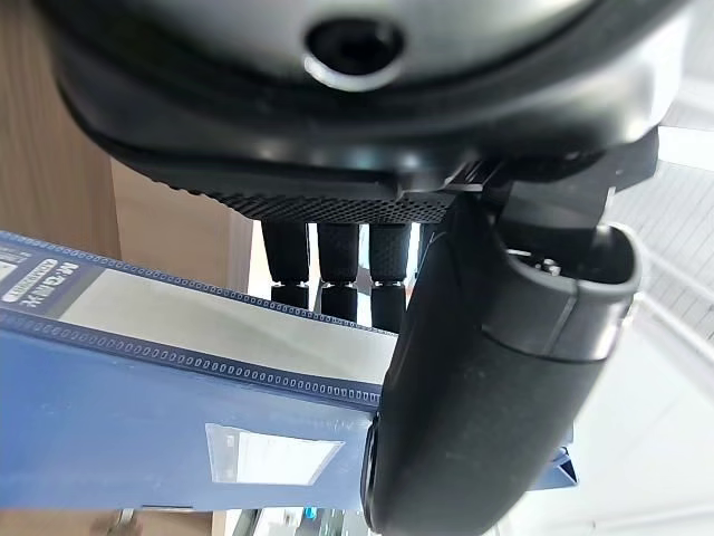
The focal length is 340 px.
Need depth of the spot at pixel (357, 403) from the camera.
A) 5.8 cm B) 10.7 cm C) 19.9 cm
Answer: B) 10.7 cm
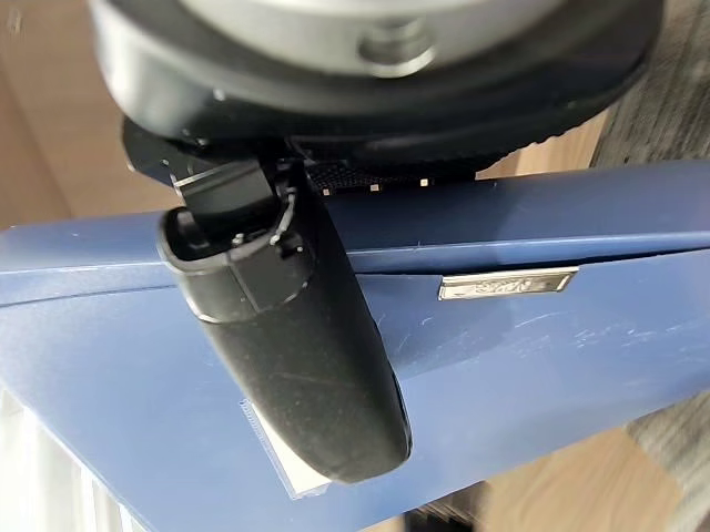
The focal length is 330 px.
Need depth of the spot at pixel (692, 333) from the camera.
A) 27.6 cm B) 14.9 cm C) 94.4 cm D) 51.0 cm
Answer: B) 14.9 cm
